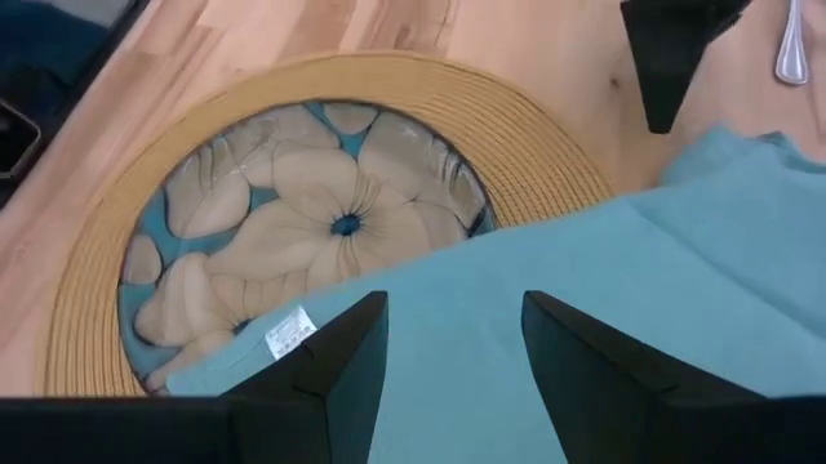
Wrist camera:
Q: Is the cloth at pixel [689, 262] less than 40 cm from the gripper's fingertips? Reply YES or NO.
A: YES
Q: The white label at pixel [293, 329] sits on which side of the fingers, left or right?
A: From what I can see, left.
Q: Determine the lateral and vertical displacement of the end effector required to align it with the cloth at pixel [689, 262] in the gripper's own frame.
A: The in-plane displacement from the gripper axis to the cloth at pixel [689, 262] amounts to 12.8 cm to the right and 3.1 cm down.
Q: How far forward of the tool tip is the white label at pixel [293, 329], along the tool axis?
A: That'd be 9.5 cm.
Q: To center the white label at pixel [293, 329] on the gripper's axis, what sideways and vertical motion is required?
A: You'd move 7.6 cm to the left and 6.9 cm down.
